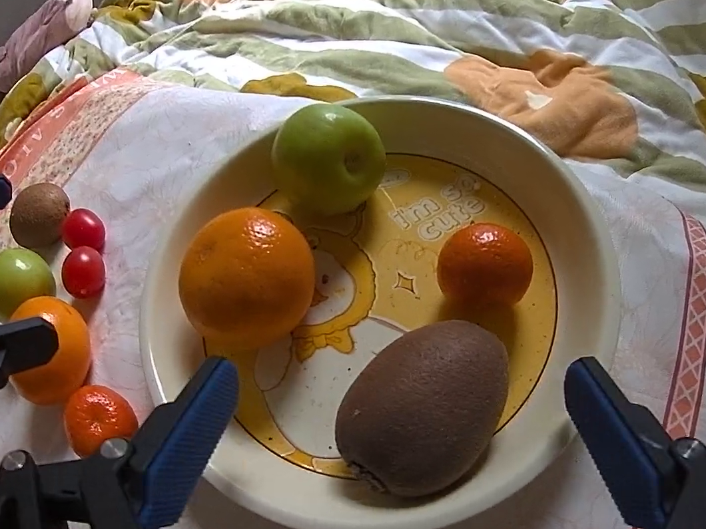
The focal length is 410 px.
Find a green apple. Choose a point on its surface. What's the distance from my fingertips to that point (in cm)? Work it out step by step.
Where the fingertips would meet: at (402, 360), depth ≈ 12.9 cm
Green apple: at (329, 158), depth ≈ 17.0 cm
Ahead = object depth - fingertip depth = 17.0 - 12.9 = 4.1 cm
Right of the fingertips ≈ -3.1 cm
Down from the fingertips ≈ -7.5 cm
Straight-line distance = sqrt(ahead^2 + right^2 + down^2) = sqrt(4.1^2 + (-3.1)^2 + (-7.5)^2) = 9.1 cm
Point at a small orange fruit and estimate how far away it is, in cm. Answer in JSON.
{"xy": [248, 275], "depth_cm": 13.6}
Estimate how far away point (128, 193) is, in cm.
24.4
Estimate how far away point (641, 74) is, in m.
0.476
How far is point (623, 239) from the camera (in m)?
0.183
